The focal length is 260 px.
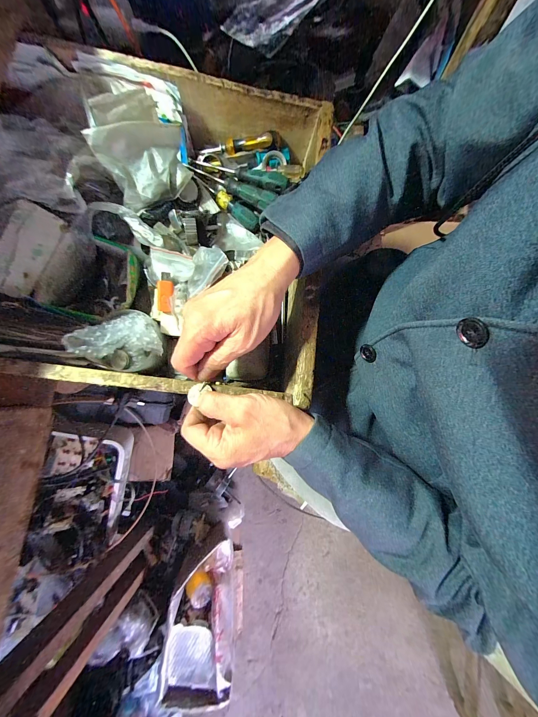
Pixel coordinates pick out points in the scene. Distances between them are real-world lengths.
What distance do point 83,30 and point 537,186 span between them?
1.866 ft

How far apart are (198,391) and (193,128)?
1.264ft

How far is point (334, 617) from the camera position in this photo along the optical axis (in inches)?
33.65

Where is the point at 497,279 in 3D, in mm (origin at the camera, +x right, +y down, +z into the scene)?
(142, -50, 160)

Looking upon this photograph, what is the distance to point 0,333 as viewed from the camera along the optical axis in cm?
27.0

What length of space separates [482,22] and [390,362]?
1.603ft

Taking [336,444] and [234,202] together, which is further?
[234,202]

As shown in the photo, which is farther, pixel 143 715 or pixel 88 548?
pixel 143 715

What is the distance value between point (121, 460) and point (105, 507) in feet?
0.440

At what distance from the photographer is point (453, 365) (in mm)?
190

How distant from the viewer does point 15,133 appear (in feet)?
0.865

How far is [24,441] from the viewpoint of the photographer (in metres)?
0.305

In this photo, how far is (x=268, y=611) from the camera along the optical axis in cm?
85.7

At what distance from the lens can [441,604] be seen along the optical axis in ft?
0.762

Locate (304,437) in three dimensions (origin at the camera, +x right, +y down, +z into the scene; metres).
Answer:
(0.033, 0.072, 0.240)

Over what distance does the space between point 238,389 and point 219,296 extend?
0.332ft

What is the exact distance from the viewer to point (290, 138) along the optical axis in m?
0.366

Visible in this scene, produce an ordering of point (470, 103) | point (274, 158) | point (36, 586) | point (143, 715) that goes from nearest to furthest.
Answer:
point (470, 103) < point (274, 158) < point (36, 586) < point (143, 715)

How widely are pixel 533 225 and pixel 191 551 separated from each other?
3.152ft

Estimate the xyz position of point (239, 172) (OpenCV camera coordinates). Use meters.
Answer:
(-0.044, -0.277, 0.368)

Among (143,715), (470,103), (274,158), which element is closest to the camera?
(470,103)

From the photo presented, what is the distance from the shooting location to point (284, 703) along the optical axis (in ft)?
2.673

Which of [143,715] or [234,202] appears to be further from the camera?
[143,715]
